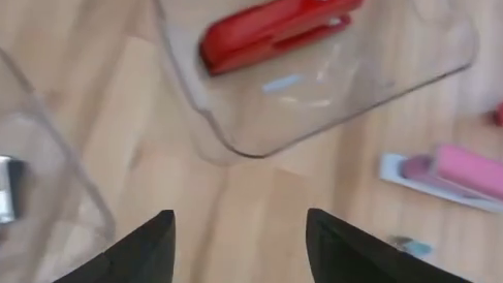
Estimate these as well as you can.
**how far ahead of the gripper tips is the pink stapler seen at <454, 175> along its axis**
Approximately 18.4 centimetres.

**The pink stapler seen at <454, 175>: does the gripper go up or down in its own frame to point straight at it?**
Down.

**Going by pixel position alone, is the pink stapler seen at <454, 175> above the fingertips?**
Yes.

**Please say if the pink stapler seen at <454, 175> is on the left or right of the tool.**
Right.

